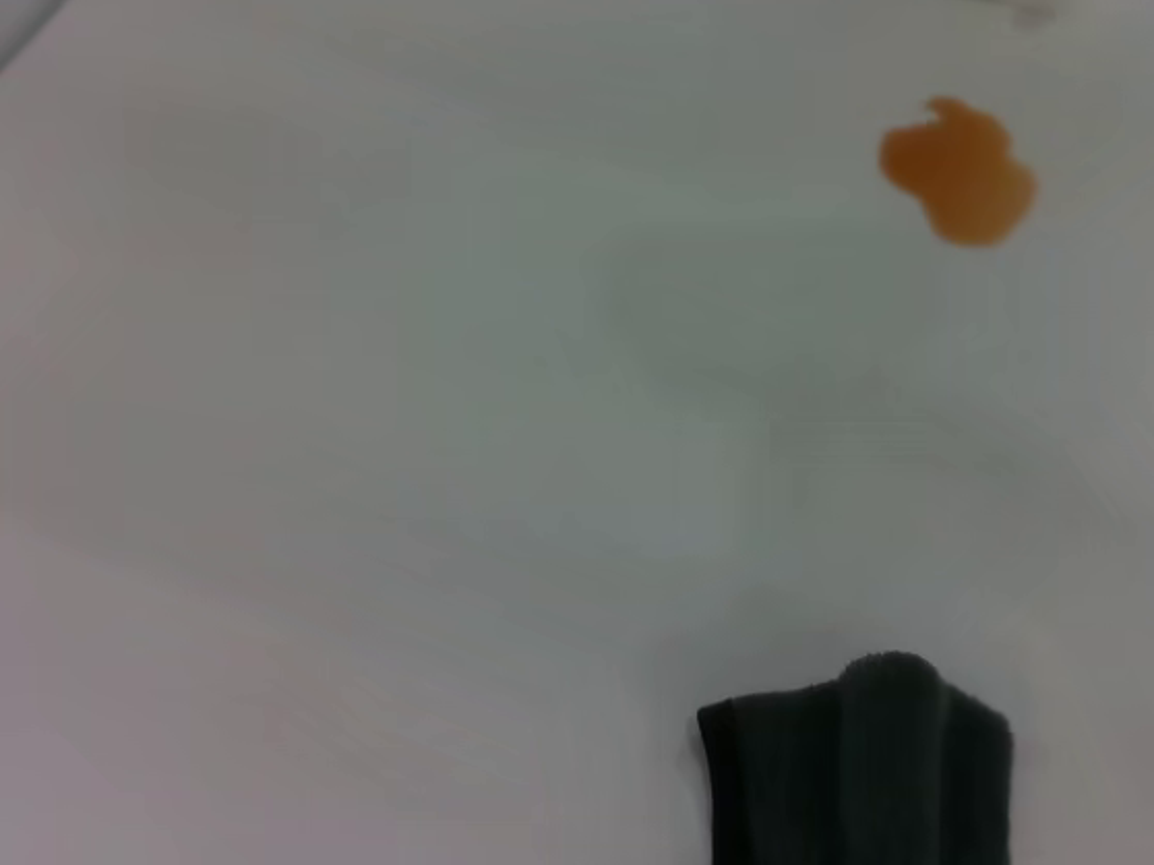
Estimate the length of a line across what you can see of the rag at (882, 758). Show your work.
True span ≈ 7.2 cm
Endpoints: (706, 758), (1012, 758)
Span in pixels = 1012 − 706 = 306 px
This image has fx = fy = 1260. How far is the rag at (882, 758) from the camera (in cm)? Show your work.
Distance = focal length × true span / span in pixels = 1260 × 7.2 / 306 = 29.6 cm
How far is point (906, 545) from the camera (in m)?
0.338
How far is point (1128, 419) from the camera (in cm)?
35.9
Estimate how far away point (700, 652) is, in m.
0.322
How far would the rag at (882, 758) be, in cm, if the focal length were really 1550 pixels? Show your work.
Distance = focal length × true span / span in pixels = 1550 × 7.2 / 306 = 36.5 cm
